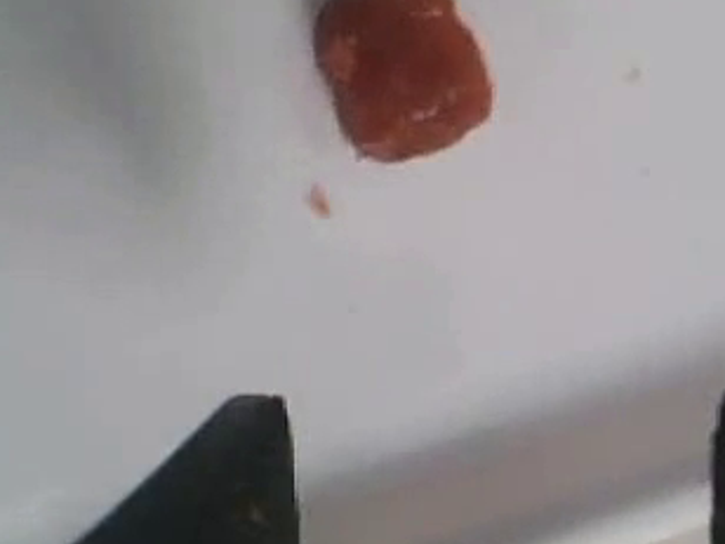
**Question:** Verify: the point at (660, 326) has smaller depth from the camera than the point at (74, 304).
**Answer:** no

**Question:** How far back from the lens is the point at (646, 521)? In centimeters, please. Leave out the unit.
**Answer:** 16.7

**Question:** Is the camera more than 10 centimeters away from the point at (149, 458)?
**Answer:** yes

**Question:** What's the camera's distance to the point at (222, 128)? In centimeters, please. Leave out the unit.
**Answer:** 15.0

**Question:** How far does the point at (293, 48) lie from the point of view of this shot? In centimeters, please. Leave out the unit.
**Answer:** 15.1

**Question:** Estimate the distance from the camera to the point at (599, 450). In centimeters, please. Leave out the unit.
**Answer:** 16.8

**Question:** how far the point at (599, 450) from the point at (74, 304)
In centimeters, please. Leave out the unit.
**Answer:** 7.5

